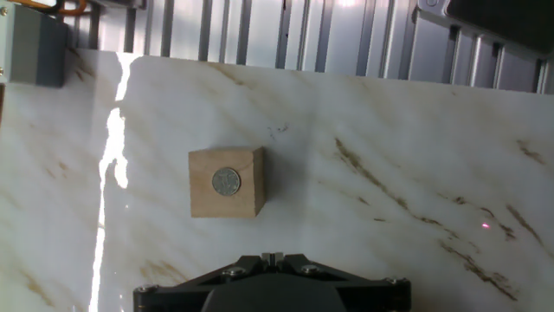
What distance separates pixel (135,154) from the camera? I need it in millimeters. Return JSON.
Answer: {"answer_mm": 416}
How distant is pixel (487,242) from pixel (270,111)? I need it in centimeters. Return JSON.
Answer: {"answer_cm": 24.5}
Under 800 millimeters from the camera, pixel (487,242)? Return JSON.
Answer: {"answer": true}
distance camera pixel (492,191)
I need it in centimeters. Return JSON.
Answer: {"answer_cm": 37.2}
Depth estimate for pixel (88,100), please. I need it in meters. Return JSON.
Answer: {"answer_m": 0.417}
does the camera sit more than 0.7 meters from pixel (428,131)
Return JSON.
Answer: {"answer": false}
